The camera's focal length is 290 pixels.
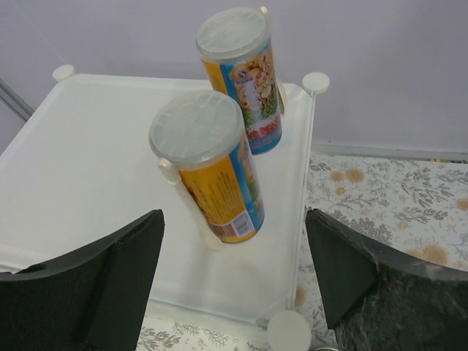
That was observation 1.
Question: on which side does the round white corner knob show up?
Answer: right

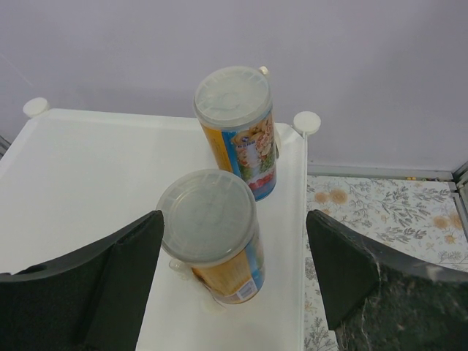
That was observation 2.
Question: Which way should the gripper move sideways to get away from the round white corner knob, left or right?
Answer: right

